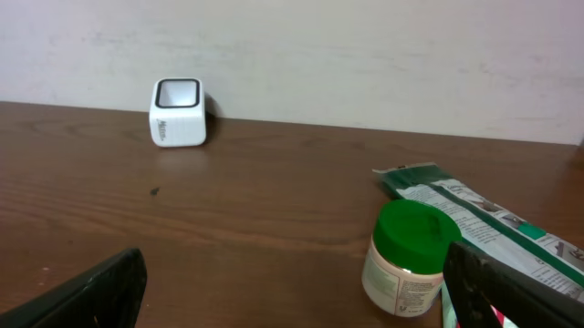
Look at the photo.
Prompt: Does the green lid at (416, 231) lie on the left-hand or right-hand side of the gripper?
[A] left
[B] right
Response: B

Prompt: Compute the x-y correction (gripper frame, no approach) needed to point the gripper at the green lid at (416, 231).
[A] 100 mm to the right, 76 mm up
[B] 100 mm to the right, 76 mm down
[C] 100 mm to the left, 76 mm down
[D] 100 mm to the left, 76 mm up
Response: B

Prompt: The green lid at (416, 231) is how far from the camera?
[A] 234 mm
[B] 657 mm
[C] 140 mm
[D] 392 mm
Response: A

